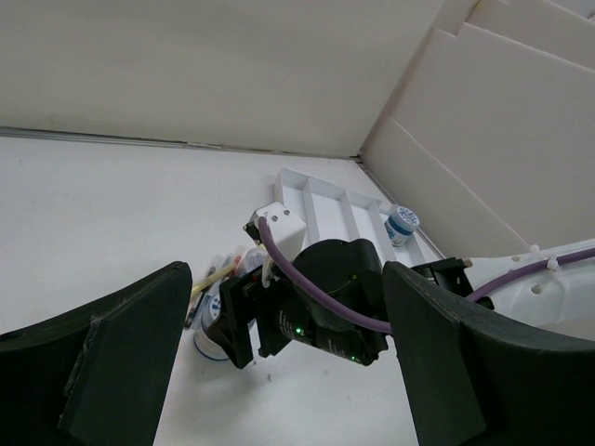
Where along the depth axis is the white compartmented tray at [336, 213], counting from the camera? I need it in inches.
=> 32.7 in.
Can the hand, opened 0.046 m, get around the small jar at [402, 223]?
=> Nope.
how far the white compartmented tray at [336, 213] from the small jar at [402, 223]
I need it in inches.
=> 5.8 in.
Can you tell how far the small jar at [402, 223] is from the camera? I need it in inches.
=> 31.4 in.
